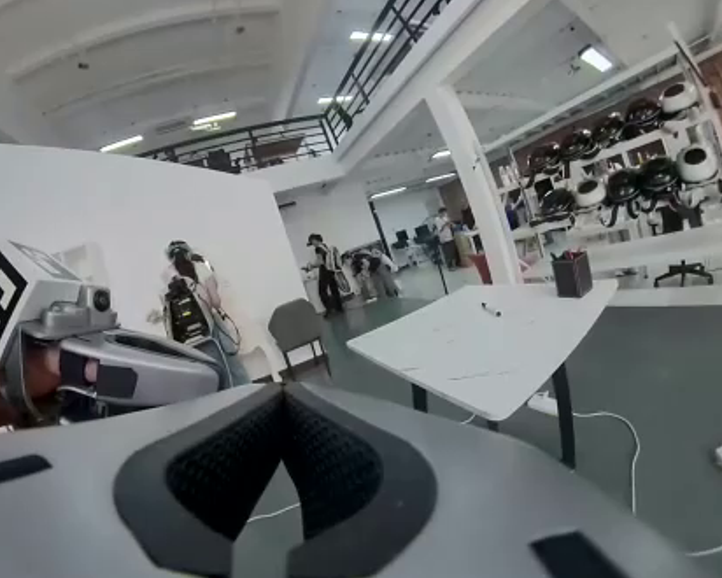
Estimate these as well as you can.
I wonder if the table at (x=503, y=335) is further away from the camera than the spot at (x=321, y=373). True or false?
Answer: False.
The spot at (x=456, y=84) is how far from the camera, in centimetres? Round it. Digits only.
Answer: 302
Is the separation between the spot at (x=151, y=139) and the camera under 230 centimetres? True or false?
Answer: False.
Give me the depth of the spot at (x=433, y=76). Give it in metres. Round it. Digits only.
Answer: 2.29
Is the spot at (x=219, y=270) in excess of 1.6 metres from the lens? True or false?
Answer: True.
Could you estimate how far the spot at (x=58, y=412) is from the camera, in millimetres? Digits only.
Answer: 98
